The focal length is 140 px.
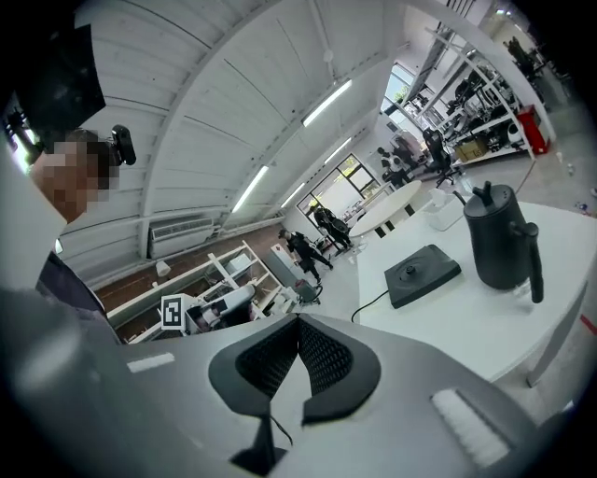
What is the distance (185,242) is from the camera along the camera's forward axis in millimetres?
2336

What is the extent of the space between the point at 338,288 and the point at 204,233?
9.591 feet

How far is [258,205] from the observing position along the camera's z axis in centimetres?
424.5

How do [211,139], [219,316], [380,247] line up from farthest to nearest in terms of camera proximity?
[211,139] → [380,247] → [219,316]

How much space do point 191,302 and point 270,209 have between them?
4.839 m

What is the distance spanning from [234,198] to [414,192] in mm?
3258

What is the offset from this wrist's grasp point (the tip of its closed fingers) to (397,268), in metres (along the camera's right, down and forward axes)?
(0.334, 0.027, 0.301)

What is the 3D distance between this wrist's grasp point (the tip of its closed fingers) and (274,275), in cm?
438.0

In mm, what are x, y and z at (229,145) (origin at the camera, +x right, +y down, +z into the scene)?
(-1044, -1504, 1760)

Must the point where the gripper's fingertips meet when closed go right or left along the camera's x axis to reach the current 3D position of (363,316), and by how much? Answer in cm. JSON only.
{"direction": "right", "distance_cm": 20.6}

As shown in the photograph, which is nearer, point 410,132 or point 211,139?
point 211,139

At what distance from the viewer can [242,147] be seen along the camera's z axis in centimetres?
197.3

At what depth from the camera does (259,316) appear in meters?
2.349

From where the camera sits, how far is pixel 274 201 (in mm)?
4625

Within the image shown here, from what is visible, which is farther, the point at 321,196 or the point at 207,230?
the point at 321,196

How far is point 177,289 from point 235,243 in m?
2.150

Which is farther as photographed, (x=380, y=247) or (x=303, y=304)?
(x=303, y=304)

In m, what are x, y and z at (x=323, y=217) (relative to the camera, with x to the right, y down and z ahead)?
(0.610, -0.653, 3.450)

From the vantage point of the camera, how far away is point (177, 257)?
7.844ft

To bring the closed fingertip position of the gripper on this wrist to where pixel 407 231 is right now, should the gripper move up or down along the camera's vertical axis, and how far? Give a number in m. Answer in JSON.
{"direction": "up", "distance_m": 0.112}

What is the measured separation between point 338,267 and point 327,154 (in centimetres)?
373.5

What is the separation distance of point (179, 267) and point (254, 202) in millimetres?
2580

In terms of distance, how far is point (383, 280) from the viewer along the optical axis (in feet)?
1.493

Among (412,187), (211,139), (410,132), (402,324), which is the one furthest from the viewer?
(410,132)

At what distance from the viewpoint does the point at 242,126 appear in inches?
63.34

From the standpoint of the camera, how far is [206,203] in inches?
97.53

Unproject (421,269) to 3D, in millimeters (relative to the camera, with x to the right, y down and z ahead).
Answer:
(340, 70, 316)
